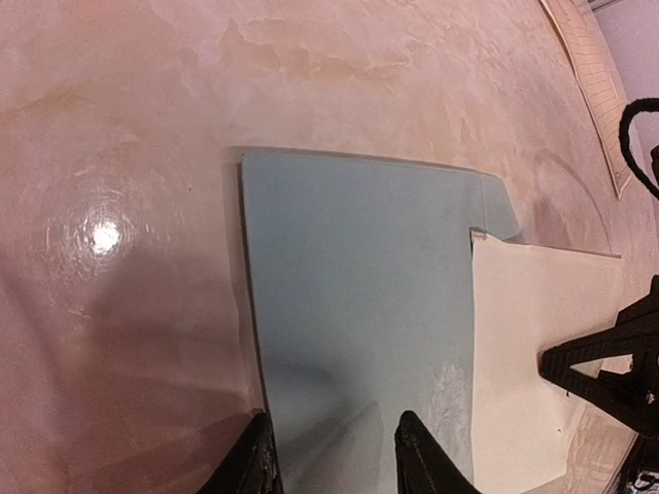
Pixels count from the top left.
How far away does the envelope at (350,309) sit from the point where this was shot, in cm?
About 11.3 cm.
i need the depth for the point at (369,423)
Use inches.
About 4.4 in.
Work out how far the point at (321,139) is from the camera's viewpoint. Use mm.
About 116 mm.
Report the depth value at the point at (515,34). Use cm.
About 20.9 cm.
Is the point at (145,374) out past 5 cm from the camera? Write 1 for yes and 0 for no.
1
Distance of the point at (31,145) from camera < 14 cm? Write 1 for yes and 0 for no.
1
